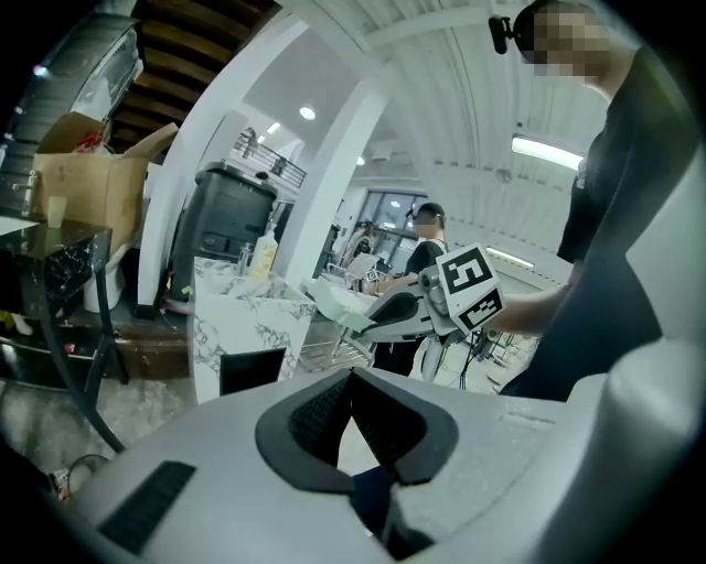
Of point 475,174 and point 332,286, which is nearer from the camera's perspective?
point 332,286

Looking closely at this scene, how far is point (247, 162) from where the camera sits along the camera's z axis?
11.817 ft

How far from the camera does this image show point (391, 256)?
6263mm

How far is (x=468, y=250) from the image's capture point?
0.597 ft

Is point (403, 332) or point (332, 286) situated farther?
point (332, 286)

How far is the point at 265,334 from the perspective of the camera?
56.4cm

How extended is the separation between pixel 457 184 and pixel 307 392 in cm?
324.0

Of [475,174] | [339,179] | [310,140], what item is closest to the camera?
[339,179]

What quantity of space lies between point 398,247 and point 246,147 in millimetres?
5949

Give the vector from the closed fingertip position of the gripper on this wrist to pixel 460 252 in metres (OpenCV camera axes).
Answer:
(0.129, -0.091, 0.080)

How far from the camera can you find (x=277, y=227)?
1403mm

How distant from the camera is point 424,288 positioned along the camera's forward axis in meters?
0.226

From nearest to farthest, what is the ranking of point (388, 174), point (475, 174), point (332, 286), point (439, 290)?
point (439, 290)
point (332, 286)
point (475, 174)
point (388, 174)

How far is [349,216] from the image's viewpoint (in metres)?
5.979

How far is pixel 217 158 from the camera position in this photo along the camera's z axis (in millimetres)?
1301

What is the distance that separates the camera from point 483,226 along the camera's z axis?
3.012m

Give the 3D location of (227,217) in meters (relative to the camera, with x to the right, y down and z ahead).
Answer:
(-0.793, -0.411, 0.874)

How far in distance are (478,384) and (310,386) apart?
3442mm

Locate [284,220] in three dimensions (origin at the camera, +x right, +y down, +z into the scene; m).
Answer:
(-0.608, -0.543, 1.365)

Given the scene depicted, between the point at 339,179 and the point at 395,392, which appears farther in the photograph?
the point at 339,179

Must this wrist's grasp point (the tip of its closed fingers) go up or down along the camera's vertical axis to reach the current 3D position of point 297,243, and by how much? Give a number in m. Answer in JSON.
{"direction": "up", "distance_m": 0.297}

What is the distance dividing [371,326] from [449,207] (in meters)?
3.805

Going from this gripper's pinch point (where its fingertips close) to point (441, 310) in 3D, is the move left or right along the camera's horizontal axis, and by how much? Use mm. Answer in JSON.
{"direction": "right", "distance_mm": 102}

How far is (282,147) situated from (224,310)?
5807 mm

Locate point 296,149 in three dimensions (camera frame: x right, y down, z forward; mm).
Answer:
(-1719, -4040, 4125)

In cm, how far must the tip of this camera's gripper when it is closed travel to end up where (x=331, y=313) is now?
10.5

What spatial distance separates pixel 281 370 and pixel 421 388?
2.645ft
